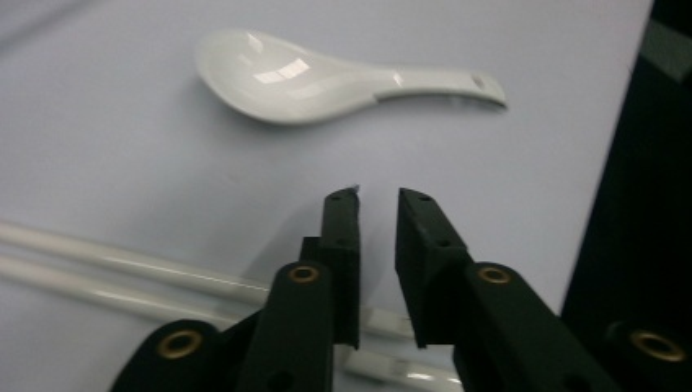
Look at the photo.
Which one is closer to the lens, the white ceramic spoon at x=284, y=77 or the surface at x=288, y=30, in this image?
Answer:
Of the white ceramic spoon at x=284, y=77 and the surface at x=288, y=30, the shallower in depth is the white ceramic spoon at x=284, y=77.
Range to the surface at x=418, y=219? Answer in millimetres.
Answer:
The surface at x=418, y=219 is at a depth of 87 millimetres.
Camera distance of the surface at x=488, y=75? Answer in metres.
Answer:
In this image, the depth of the surface at x=488, y=75 is roughly 0.177 metres.
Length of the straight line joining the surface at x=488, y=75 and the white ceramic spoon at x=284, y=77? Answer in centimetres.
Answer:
The real-world distance between the surface at x=488, y=75 and the white ceramic spoon at x=284, y=77 is approximately 10.3 centimetres.
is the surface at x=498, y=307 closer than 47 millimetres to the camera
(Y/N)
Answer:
N
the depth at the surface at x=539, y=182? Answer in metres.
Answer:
Measured from the camera, the surface at x=539, y=182 is 0.157 metres away.
